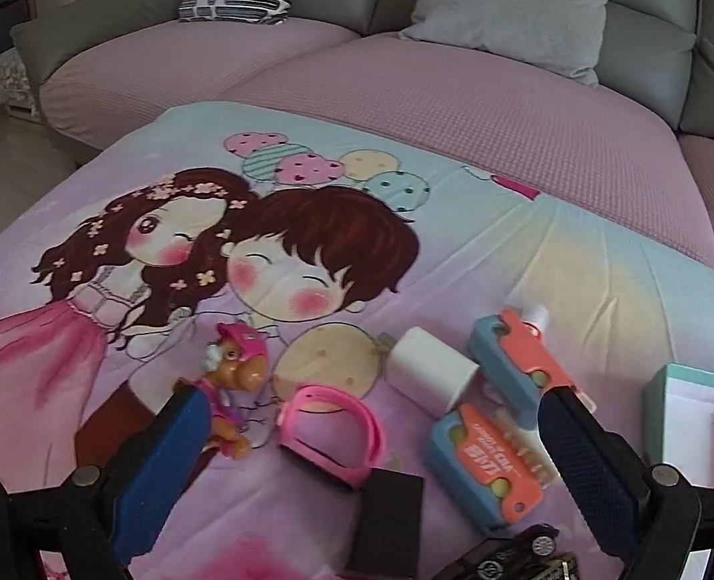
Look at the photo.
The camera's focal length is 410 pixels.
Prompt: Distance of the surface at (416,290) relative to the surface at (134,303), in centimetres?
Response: 20.4 centimetres.

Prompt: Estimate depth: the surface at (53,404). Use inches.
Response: 8.1 inches.

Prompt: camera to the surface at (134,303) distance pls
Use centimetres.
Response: 26.8 centimetres.

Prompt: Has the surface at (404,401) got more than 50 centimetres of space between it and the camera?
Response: No.

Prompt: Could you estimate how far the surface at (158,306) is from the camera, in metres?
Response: 0.268 metres.

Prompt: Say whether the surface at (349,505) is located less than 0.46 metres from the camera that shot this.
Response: Yes.

